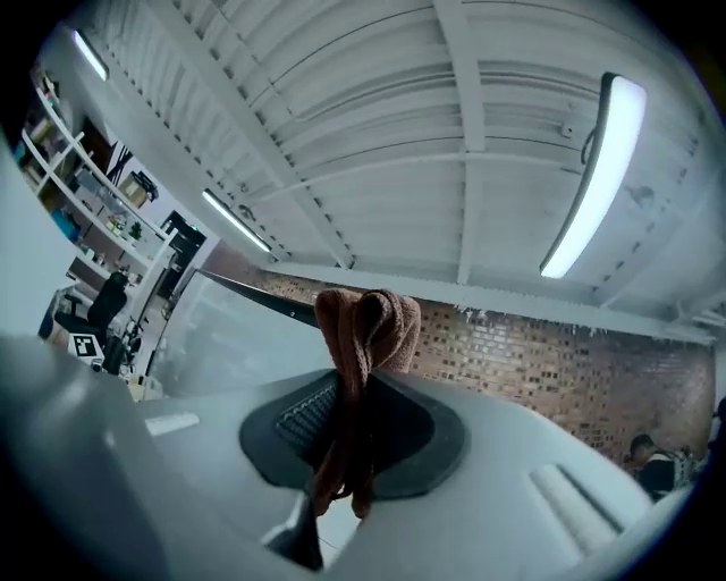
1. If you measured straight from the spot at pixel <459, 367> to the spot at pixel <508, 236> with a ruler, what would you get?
Roughly 114.6 centimeters
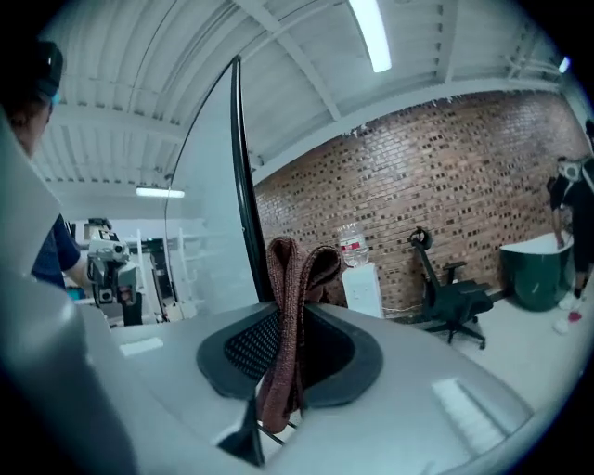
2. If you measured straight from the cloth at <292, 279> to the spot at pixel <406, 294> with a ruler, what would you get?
Roughly 167.6 centimeters
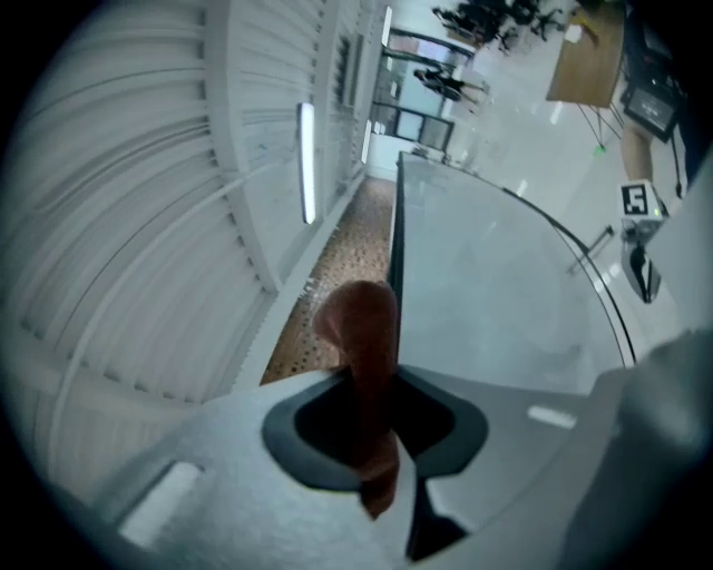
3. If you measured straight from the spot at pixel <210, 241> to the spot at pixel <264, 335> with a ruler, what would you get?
Roughly 102.8 centimeters
